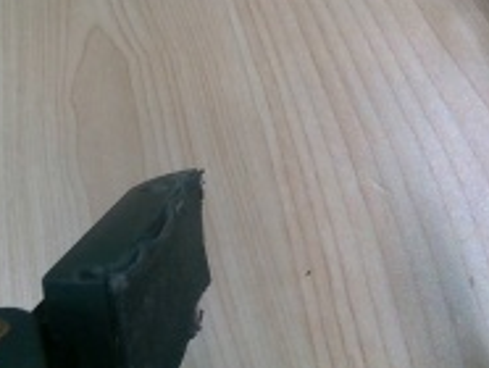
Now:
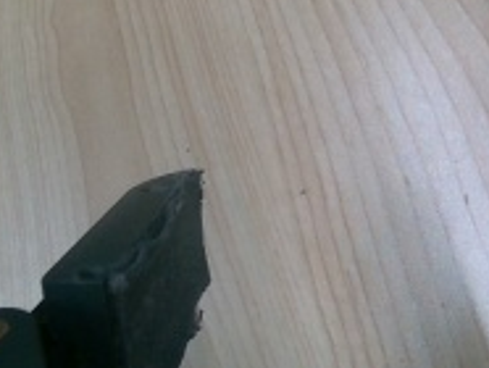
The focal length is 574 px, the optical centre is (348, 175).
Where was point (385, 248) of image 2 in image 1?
[389, 332]
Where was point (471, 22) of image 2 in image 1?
[478, 96]
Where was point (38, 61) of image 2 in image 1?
[57, 139]
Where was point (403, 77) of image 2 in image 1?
[409, 154]
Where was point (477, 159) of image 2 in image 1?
[482, 239]
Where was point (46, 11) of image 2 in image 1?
[66, 89]
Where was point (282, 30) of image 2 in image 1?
[291, 106]
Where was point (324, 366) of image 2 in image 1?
out of view
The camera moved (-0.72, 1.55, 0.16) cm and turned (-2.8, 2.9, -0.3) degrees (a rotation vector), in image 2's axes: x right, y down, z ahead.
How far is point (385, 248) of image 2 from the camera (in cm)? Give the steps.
Same point in image 1: (389, 332)
Lens distortion: small
With the camera's turn undone = (389, 332) rotated by (2.8, -2.9, 0.3) degrees = (359, 302)
Parallax in y = 302 - 248 = 54 px
Pixels from centre = 302 - 175 = 127 px
Depth = (focal length * move down - pixels from centre * move ahead) / parallax = (574 * 1.55 - 127 * 0.16) / 54 = (889.7 - 20.32) / 54 = 869.38 / 54 = 16.1 cm
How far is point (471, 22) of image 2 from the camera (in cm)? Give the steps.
Same point in image 1: (478, 96)
Lens distortion: small
With the camera's turn undone = (478, 96) rotated by (2.8, -2.9, 0.3) degrees = (449, 69)
Parallax in y = 69 - 22 = 47 px
Pixels from centre = 69 - 175 = -106 px
Depth = (focal length * move down - pixels from centre * move ahead) / parallax = (574 * 1.55 - (-106) * 0.16) / 47 = (889.7 - (-16.96)) / 47 = 906.66 / 47 = 19.3 cm
